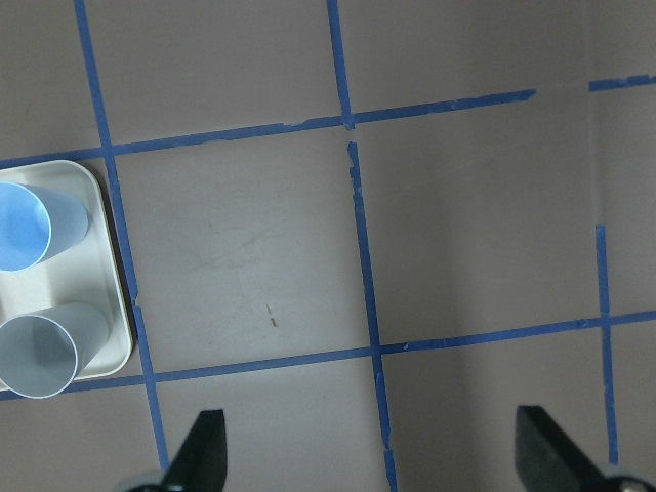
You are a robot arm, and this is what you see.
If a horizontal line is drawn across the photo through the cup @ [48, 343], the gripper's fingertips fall below it.
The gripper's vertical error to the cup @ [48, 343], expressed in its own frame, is 7 cm down.
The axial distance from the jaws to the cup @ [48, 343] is 30 cm.
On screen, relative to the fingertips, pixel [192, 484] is lower.
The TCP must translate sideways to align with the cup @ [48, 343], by 29 cm left.
